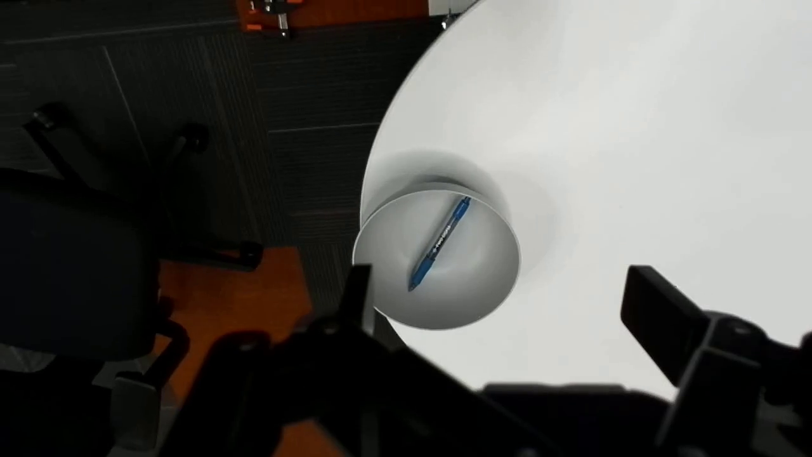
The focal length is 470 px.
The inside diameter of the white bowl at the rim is 6.4 in.
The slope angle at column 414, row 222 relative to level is 4 degrees.
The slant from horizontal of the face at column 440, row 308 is 75 degrees.
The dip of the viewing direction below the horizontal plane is 60 degrees.
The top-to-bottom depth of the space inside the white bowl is 2.5 in.
